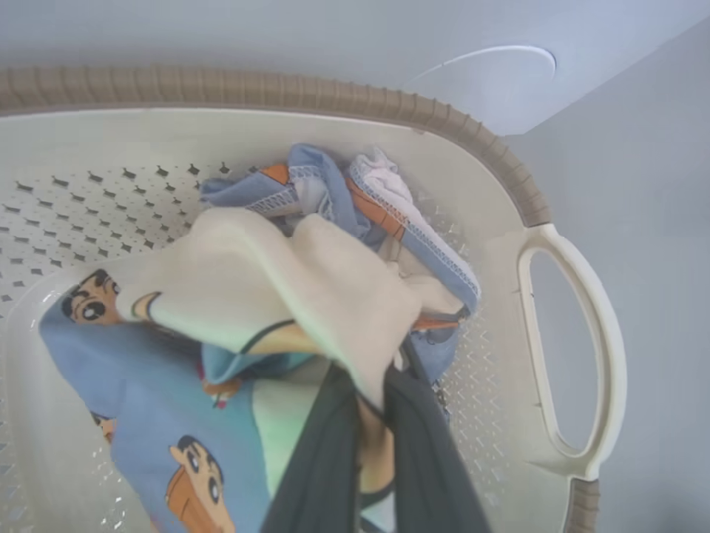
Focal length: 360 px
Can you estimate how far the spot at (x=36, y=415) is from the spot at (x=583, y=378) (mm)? 419
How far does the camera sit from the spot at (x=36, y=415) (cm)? 20.7
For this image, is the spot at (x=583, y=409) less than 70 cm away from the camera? yes
